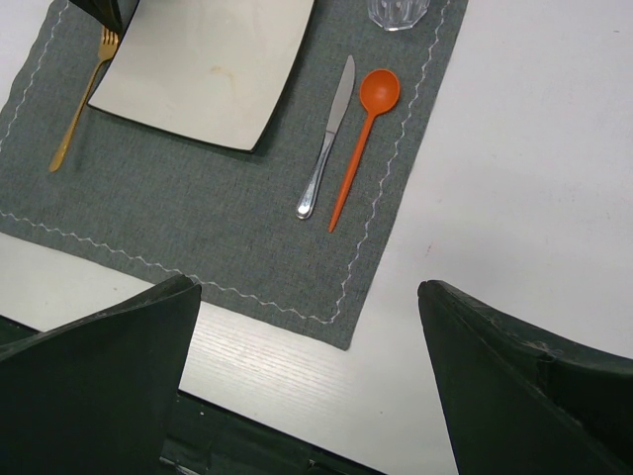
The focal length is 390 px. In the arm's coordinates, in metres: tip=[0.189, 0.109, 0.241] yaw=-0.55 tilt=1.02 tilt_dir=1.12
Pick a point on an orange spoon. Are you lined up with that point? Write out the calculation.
Orange spoon: at (381, 84)
Where the gripper would land if it went straight down: (346, 288)
Error right in the picture ≈ 0.037 m
Error up in the picture ≈ 0.208 m
Picture right, in the arm's axes = (cos(yaw), sin(yaw)) = (cos(-0.55), sin(-0.55)) = (0.853, -0.523)
Picture up, in the arm's axes = (-sin(yaw), cos(yaw)) = (0.523, 0.853)
Move = error right * picture right + error up * picture up = 0.037 * (0.853, -0.523) + 0.208 * (0.523, 0.853) = (0.140, 0.158) m
New position = tip + move = (0.189, 0.109) + (0.140, 0.158) = (0.329, 0.267) m
Distance to move = sqrt(0.140^2 + 0.158^2) = 0.211 m
Lined up (within 0.02 m)? 0.211 >= 0.02, so no
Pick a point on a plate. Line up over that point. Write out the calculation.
Plate: at (199, 71)
Where the gripper would land if it went straight down: (346, 288)
Error right in the picture ≈ -0.165 m
Error up in the picture ≈ 0.240 m
Picture right, in the arm's axes = (cos(yaw), sin(yaw)) = (cos(-0.55), sin(-0.55)) = (0.853, -0.523)
Picture up, in the arm's axes = (-sin(yaw), cos(yaw)) = (0.523, 0.853)
Move = error right * picture right + error up * picture up = -0.165 * (0.853, -0.523) + 0.240 * (0.523, 0.853) = (-0.015, 0.291) m
New position = tip + move = (0.189, 0.109) + (-0.015, 0.291) = (0.174, 0.400) m
Distance to move = sqrt((-0.015)^2 + 0.291^2) = 0.291 m
Lined up already (within 0.02 m)? 0.291 >= 0.02, so no
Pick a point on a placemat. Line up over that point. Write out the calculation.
Placemat: at (143, 202)
Where the gripper would land if it went straight down: (346, 288)
Error right in the picture ≈ -0.224 m
Error up in the picture ≈ 0.091 m
Picture right, in the arm's axes = (cos(yaw), sin(yaw)) = (cos(-0.55), sin(-0.55)) = (0.853, -0.523)
Picture up, in the arm's axes = (-sin(yaw), cos(yaw)) = (0.523, 0.853)
Move = error right * picture right + error up * picture up = -0.224 * (0.853, -0.523) + 0.091 * (0.523, 0.853) = (-0.143, 0.195) m
New position = tip + move = (0.189, 0.109) + (-0.143, 0.195) = (0.046, 0.304) m
Distance to move = sqrt((-0.143)^2 + 0.195^2) = 0.242 m
Lined up already (within 0.02 m)? 0.242 >= 0.02, so no
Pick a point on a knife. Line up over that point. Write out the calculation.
Knife: at (346, 84)
Where the gripper would land if it went straight down: (346, 288)
Error right in the picture ≈ 0.000 m
Error up in the picture ≈ 0.216 m
Picture right, in the arm's axes = (cos(yaw), sin(yaw)) = (cos(-0.55), sin(-0.55)) = (0.853, -0.523)
Picture up, in the arm's axes = (-sin(yaw), cos(yaw)) = (0.523, 0.853)
Move = error right * picture right + error up * picture up = 0.000 * (0.853, -0.523) + 0.216 * (0.523, 0.853) = (0.113, 0.184) m
New position = tip + move = (0.189, 0.109) + (0.113, 0.184) = (0.302, 0.293) m
Distance to move = sqrt(0.113^2 + 0.184^2) = 0.216 m
Lined up already (within 0.02 m)? 0.216 >= 0.02, so no
